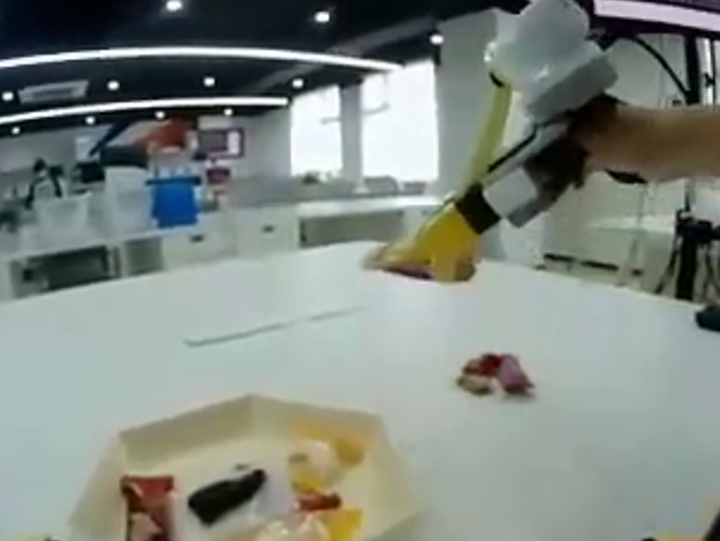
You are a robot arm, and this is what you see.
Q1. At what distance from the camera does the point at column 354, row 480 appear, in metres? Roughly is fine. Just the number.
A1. 0.3

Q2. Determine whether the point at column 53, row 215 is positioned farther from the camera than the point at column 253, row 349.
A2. Yes.

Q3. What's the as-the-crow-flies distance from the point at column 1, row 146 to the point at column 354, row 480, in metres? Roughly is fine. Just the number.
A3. 6.6

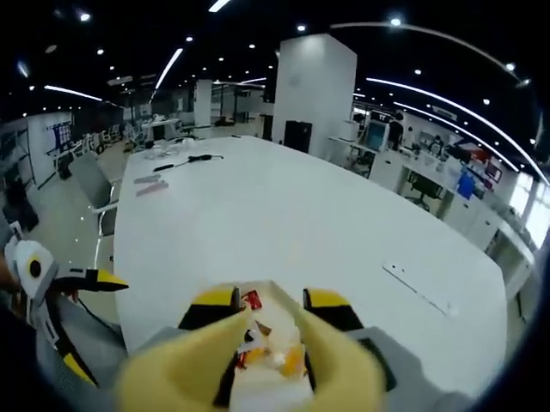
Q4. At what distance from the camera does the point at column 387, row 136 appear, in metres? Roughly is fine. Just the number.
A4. 1.8

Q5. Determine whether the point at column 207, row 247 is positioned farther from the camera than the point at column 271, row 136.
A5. No.

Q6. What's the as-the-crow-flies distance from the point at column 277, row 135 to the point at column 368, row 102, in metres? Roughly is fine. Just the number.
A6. 4.1

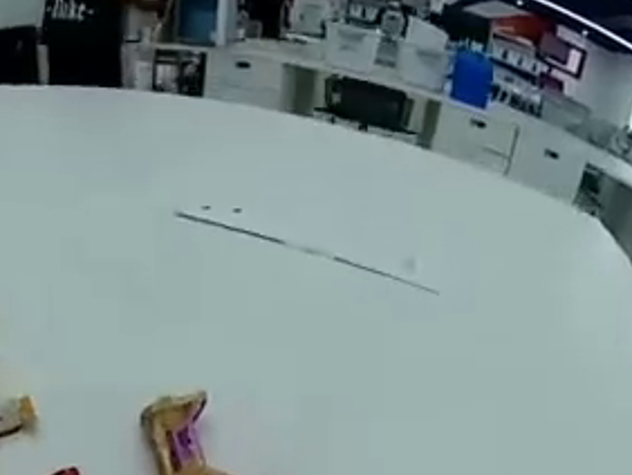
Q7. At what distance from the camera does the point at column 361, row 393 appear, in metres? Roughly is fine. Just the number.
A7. 0.3

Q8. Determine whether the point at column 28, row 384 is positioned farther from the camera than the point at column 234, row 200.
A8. No.

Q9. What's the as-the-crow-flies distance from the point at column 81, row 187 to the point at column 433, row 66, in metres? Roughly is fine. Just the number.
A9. 2.1

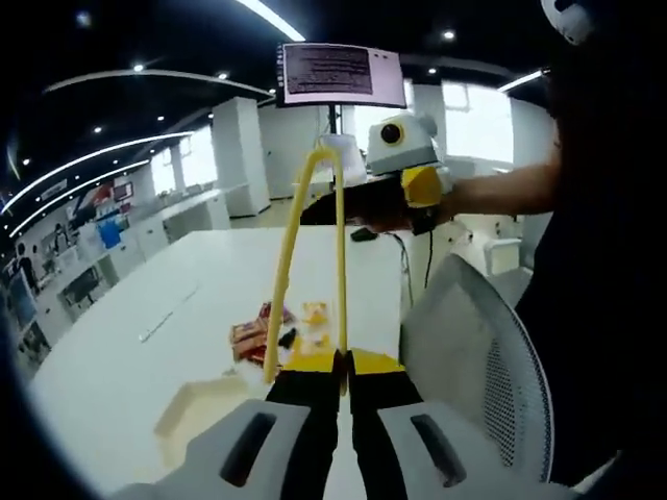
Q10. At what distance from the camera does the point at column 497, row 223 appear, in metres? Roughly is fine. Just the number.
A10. 2.9

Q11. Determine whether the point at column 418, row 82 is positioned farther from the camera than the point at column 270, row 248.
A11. Yes.

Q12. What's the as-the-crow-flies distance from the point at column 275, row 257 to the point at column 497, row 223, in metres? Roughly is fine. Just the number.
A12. 3.5

